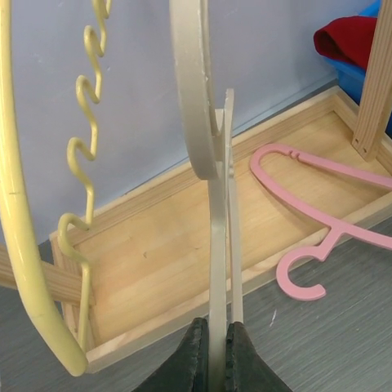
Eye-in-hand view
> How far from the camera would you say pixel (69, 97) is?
approximately 41.3 cm
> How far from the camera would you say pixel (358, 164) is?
approximately 44.8 cm
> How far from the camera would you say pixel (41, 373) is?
approximately 43.7 cm
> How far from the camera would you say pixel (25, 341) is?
approximately 46.2 cm
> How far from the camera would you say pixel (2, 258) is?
approximately 33.3 cm
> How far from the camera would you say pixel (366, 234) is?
approximately 36.6 cm
